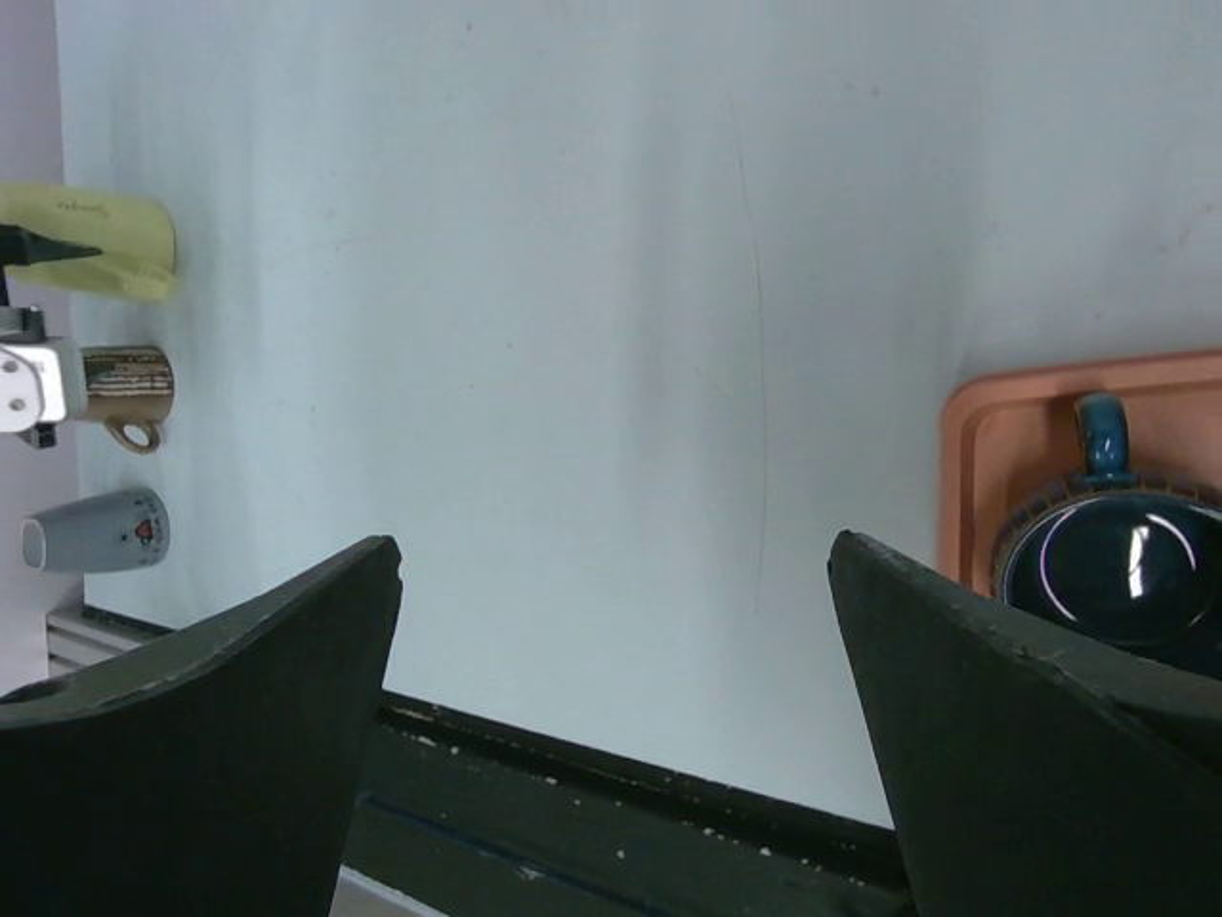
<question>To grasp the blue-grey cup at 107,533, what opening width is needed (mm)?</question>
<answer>59 millimeters.</answer>
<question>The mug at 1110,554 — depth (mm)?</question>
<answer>253 millimeters.</answer>
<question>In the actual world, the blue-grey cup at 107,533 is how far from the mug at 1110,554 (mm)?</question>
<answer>678 millimeters.</answer>
